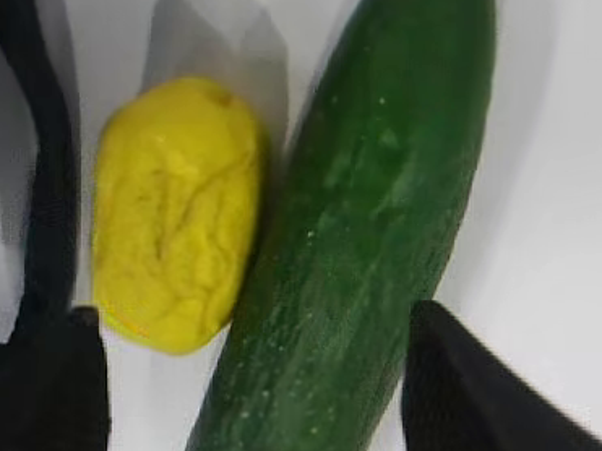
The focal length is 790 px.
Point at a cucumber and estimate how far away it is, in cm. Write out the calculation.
Pixel: (359, 237)
Endpoints: (266, 228), (434, 289)
Apparent size = √((434 - 266)² + (289 - 228)²) = 179 px
Real size ≈ 4.4 cm
Depth = focal length × real size / apparent size = 790 × 4.4 / 179 = 19.4 cm
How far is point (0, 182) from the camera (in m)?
0.279
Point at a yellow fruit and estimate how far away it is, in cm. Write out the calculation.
Pixel: (182, 153)
Endpoints: (151, 345), (196, 78)
Apparent size = √((196 - 151)² + (345 - 78)²) = 271 px
Real size ≈ 7.3 cm
Depth = focal length × real size / apparent size = 790 × 7.3 / 271 = 21.3 cm
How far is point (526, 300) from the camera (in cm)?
21.9
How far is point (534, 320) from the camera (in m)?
0.219
